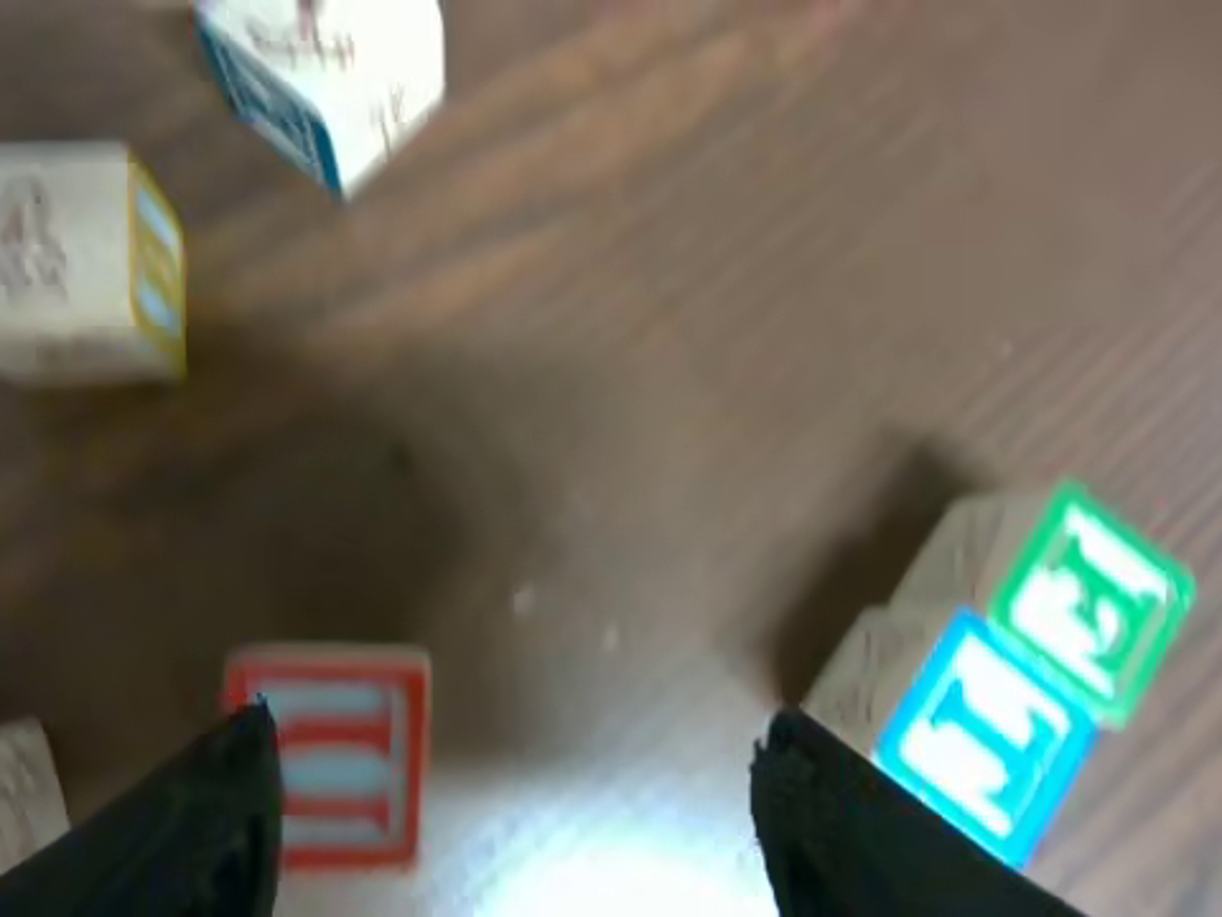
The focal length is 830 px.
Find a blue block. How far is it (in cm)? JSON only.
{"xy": [983, 747], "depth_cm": 13.0}
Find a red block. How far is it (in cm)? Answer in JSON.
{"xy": [332, 760], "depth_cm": 11.9}
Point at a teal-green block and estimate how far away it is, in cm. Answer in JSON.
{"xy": [1088, 592], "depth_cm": 13.7}
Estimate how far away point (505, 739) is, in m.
0.152
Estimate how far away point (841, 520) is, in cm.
16.6
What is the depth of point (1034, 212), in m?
0.184
